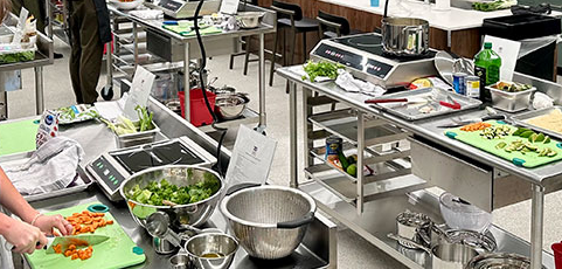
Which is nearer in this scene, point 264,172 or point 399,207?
point 264,172

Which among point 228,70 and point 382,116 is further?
point 228,70

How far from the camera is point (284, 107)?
21.6ft

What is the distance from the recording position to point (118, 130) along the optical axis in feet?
10.0

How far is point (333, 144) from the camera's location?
4137 mm

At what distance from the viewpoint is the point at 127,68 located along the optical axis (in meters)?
6.55

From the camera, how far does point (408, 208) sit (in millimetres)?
4092

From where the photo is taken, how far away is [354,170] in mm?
4047

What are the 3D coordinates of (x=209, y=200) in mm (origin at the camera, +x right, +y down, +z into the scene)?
(-188, 173, 2234)

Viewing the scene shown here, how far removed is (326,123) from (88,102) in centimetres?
245

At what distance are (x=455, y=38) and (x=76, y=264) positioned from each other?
4.29 m

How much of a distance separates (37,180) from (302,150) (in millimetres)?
3058

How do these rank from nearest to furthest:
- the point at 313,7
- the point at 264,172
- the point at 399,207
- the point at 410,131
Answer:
the point at 264,172 → the point at 410,131 → the point at 399,207 → the point at 313,7

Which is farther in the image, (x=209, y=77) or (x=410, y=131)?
(x=209, y=77)

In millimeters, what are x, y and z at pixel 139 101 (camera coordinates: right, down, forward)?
(-524, -123, 3118)

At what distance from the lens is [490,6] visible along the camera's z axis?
585cm

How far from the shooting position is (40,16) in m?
8.15

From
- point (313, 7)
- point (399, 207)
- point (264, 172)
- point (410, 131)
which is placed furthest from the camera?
point (313, 7)

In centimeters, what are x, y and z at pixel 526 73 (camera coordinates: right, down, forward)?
(153, -39, 539)

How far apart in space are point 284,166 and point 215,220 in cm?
281

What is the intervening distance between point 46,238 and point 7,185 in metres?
0.24

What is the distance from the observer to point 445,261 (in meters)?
3.37

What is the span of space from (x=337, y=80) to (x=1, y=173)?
1954 millimetres
